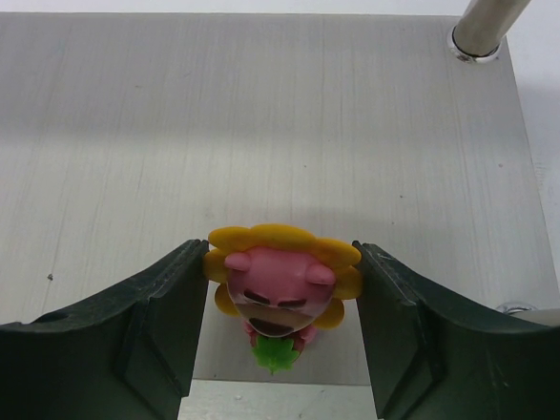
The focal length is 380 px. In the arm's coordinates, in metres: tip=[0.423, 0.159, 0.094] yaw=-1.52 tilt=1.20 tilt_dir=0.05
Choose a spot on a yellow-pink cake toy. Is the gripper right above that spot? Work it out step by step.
Yellow-pink cake toy: pixel (284, 296)
Spot straight below the gripper: (276, 237)
Offset right in the picture ≈ 0.004 m
Offset up in the picture ≈ -0.025 m
Picture right, in the arm's axes = (cos(yaw), sin(yaw)) = (cos(-1.52), sin(-1.52)) = (0.051, -0.999)
Picture up, in the arm's axes = (-sin(yaw), cos(yaw)) = (0.999, 0.051)
Move = offset right × picture right + offset up × picture up = 0.004 × (0.051, -0.999) + (-0.025) × (0.999, 0.051) = (-0.025, -0.005) m
Goal = tip + move = (0.423, 0.159) + (-0.025, -0.005) = (0.398, 0.154) m
Length of the move = √((-0.025)² + (-0.005)²) = 0.025 m
Lined up (within 0.02 m)? 0.025 ≥ 0.02, so no
